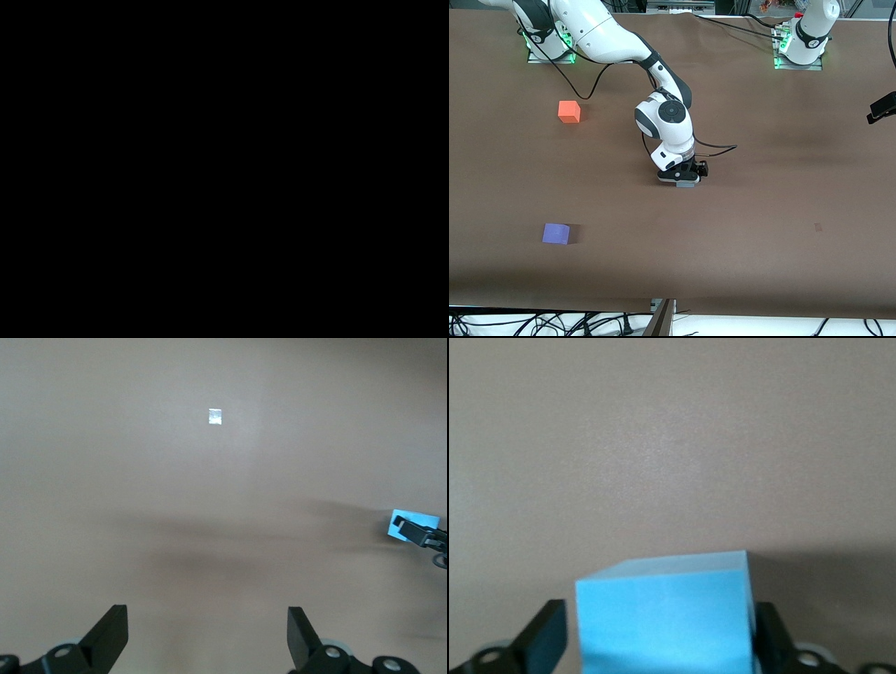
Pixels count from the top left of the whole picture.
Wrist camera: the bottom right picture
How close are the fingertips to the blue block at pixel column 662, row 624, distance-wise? 46 mm
